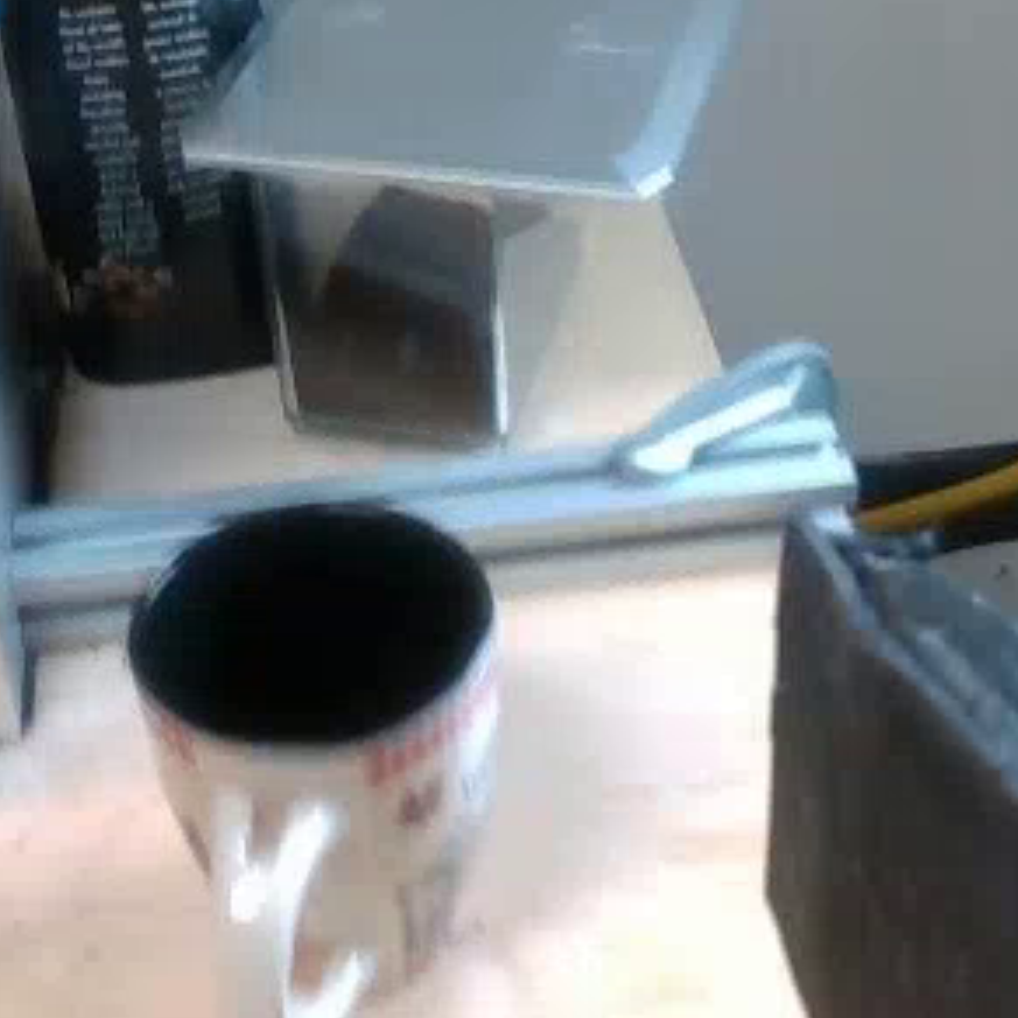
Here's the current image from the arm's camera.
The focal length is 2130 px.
Measured along its longest side, the white mug at (313, 774) is about 0.11 m.
Edge to edge, the white mug at (313, 774) spans 0.07 m.
Comparing the metal stand at (481, 57) and the white mug at (313, 774), the smaller distance from the camera belongs to the white mug.
The metal stand at (481, 57) and the black bag at (131, 92) sit about 0.11 m from each other.
